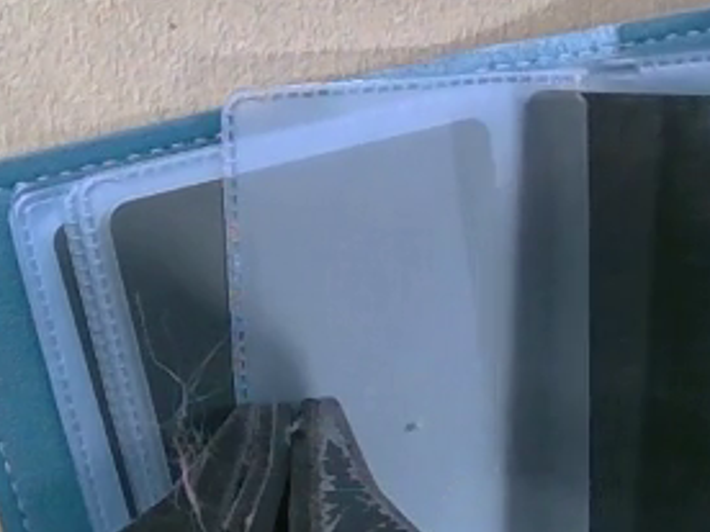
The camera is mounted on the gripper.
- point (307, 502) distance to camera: 10.3 cm
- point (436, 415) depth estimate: 15.8 cm
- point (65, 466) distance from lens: 15.2 cm
